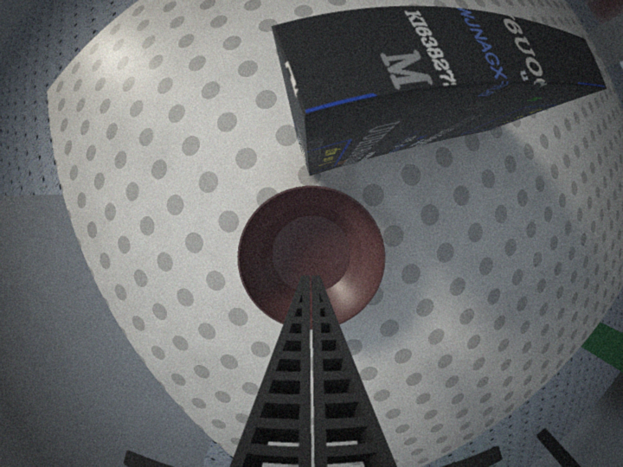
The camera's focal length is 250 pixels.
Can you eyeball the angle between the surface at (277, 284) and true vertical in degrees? 45
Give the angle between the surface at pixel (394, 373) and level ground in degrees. 0
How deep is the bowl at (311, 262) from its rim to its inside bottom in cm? 2.3
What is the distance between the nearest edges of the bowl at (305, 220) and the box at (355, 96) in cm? 0.9
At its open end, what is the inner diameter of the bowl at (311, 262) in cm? 9.6
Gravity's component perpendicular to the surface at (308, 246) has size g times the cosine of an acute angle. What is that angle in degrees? 0
